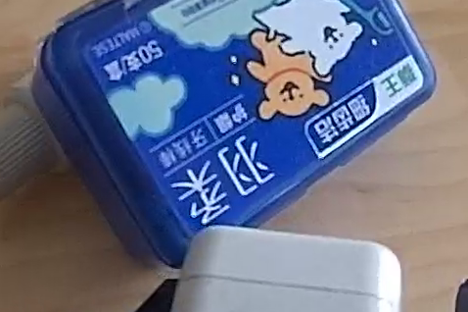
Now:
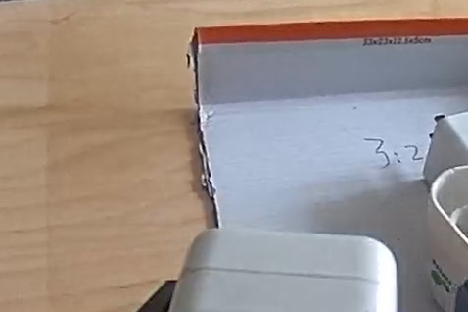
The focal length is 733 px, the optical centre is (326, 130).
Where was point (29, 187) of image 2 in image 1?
out of view
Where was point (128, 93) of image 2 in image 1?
out of view
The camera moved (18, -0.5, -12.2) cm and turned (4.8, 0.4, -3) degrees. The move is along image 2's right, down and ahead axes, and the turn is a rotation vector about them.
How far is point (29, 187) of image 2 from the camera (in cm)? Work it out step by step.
Match in image 1: out of view, so can't triangulate
Depth by eye ≈ 32.7 cm
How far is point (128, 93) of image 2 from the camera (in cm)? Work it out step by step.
Match in image 1: out of view, so can't triangulate
Depth by eye ≈ 38.7 cm
